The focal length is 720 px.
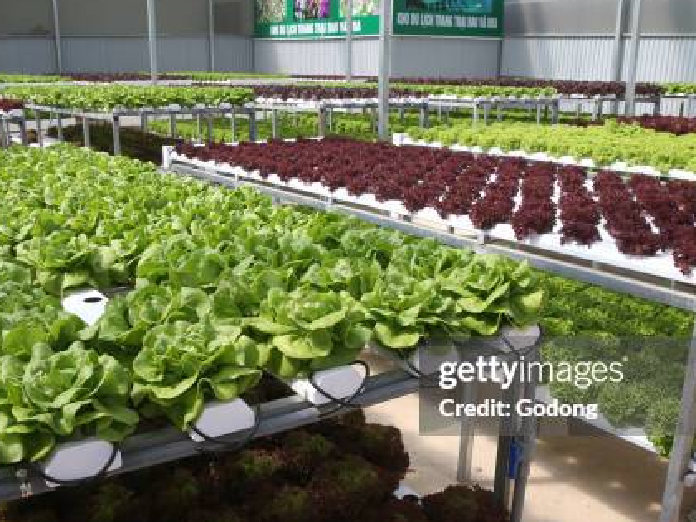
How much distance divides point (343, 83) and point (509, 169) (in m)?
12.7

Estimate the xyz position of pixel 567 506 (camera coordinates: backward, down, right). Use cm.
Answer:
(-396, 135, 121)

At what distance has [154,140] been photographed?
1311 cm

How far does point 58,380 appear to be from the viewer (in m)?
1.73

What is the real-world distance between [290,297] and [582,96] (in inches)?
570

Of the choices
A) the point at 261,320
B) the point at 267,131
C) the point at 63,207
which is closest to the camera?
the point at 261,320

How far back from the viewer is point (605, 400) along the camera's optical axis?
142 inches

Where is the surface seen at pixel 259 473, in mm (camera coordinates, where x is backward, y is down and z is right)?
(-2608, 778, -325)

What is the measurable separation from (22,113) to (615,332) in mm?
8818

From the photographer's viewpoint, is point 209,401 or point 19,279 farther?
point 19,279

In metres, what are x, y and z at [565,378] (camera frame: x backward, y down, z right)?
(-3.94, 0.64, 1.19)

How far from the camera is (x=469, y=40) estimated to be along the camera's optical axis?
25.0 meters

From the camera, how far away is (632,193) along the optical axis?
4.95m

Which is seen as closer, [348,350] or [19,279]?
[348,350]

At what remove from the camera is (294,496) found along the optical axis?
2472 millimetres

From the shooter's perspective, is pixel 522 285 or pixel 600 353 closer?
pixel 522 285

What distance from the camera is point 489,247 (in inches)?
162

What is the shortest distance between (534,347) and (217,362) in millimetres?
1125

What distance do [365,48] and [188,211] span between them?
22.6 m

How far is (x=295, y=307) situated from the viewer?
6.95 ft

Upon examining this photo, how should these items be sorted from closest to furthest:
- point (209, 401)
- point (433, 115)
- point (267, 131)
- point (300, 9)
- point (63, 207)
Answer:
point (209, 401), point (63, 207), point (267, 131), point (433, 115), point (300, 9)

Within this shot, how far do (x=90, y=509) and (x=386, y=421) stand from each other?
112 inches

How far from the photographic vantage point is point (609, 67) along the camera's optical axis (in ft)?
71.3
